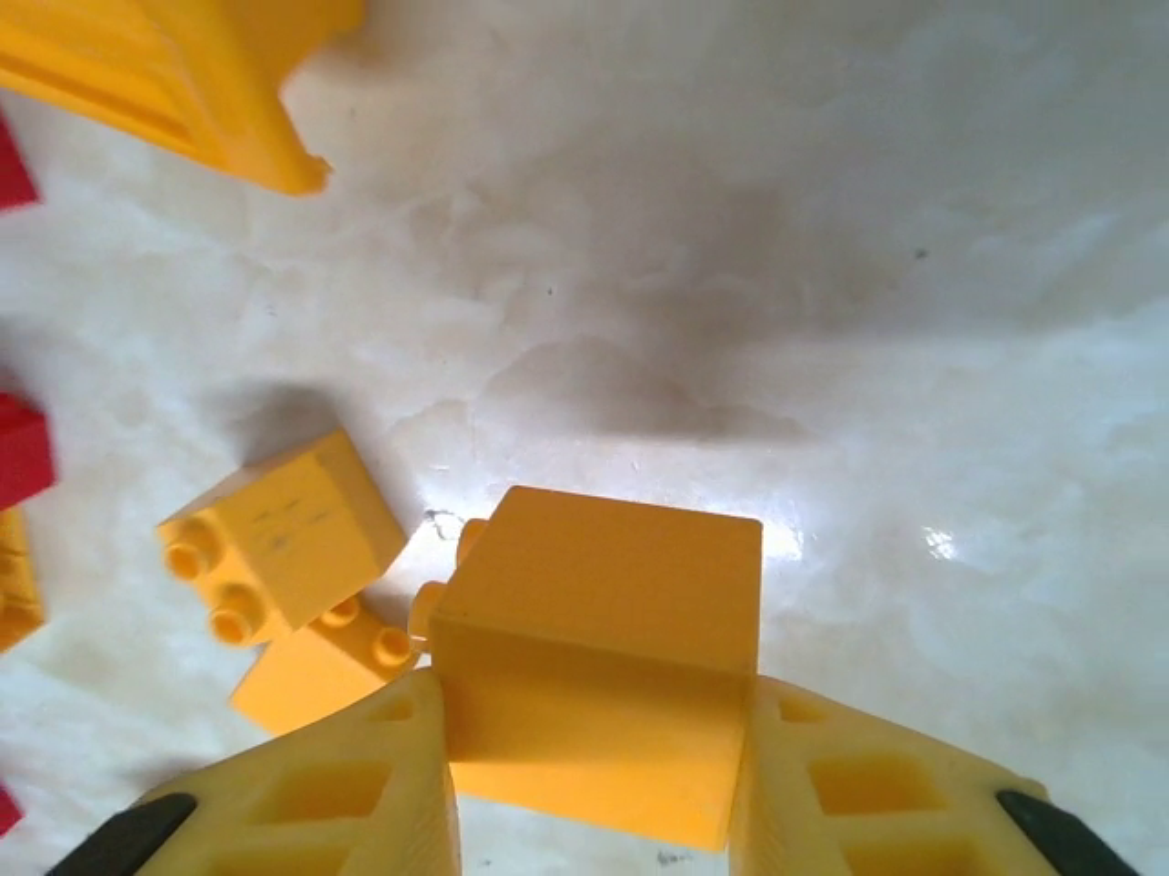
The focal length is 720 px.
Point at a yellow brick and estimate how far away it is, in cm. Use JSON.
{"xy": [298, 530], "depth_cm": 14.7}
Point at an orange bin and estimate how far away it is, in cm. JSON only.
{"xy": [185, 73], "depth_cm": 9.1}
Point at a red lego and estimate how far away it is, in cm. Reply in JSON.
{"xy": [26, 455], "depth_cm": 16.9}
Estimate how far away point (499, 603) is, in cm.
8.7
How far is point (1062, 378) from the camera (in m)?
0.129
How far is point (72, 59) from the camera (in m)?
0.099
